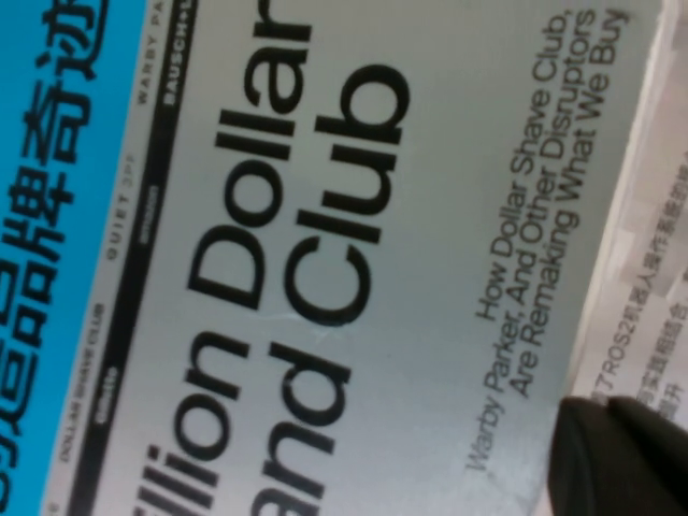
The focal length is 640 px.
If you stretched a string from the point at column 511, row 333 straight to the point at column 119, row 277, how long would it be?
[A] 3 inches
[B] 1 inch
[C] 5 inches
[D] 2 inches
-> A
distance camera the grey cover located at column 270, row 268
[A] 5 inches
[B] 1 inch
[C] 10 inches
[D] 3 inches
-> A
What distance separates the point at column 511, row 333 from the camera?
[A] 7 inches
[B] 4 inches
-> B
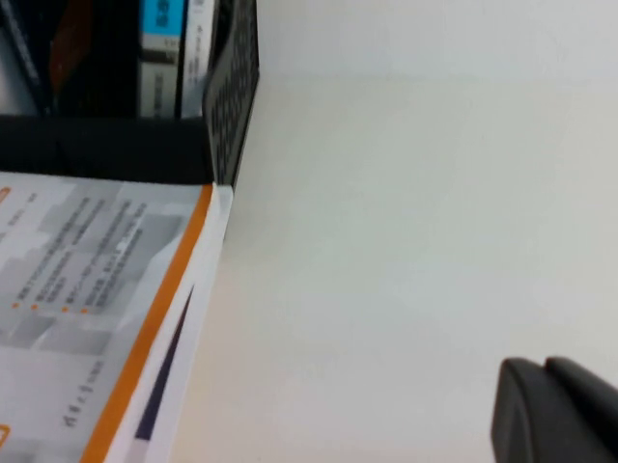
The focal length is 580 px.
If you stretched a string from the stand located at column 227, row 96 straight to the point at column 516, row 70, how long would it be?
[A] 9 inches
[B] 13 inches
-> B
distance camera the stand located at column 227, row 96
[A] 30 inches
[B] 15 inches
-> B
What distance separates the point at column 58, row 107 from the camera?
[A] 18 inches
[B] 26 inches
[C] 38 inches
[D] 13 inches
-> D
